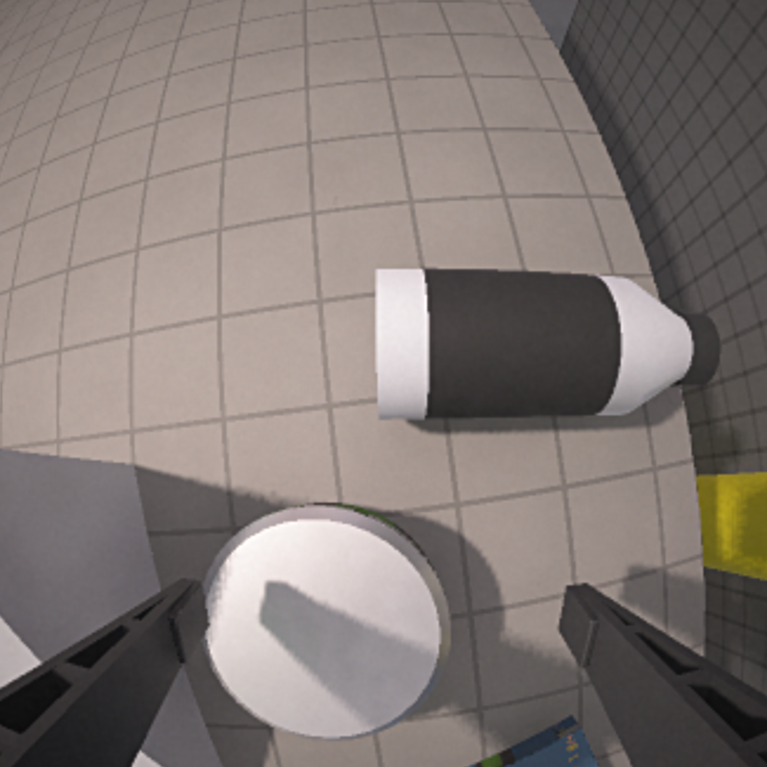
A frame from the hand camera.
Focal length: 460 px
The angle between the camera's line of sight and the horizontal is 78°.
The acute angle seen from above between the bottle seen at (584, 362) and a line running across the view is 1°.
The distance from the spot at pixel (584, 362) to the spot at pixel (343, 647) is 11.7cm.
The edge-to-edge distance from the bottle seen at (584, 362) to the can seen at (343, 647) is 3.1cm.
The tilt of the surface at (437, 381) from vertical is 47°.
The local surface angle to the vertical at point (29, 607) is 0°.
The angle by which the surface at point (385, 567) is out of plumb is 90°.
